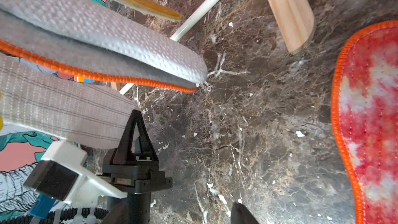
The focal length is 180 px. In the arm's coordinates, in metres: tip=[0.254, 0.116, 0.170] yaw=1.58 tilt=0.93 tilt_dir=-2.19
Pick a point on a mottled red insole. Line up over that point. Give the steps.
Mottled red insole: at (385, 139)
Where the gripper would land: (281, 161)
Gap right in the image ≈ 0.079 m
Gap up in the image ≈ 0.031 m
Image right, in the arm's axes = (cos(yaw), sin(yaw)) = (cos(1.58), sin(1.58)) = (-0.009, 1.000)
Image up, in the arm's axes = (-sin(yaw), cos(yaw)) = (-1.000, -0.009)
Move = gap right × image right + gap up × image up = 0.079 × (-0.009, 1.000) + 0.031 × (-1.000, -0.009) = (-0.032, 0.079) m
New position = tip + move = (0.254, 0.116) + (-0.032, 0.079) = (0.222, 0.195) m
Distance to move = √((-0.032)² + 0.079²) = 0.085 m
Lined up before moving (within 0.02 m)? 0.085 ≥ 0.02, so no
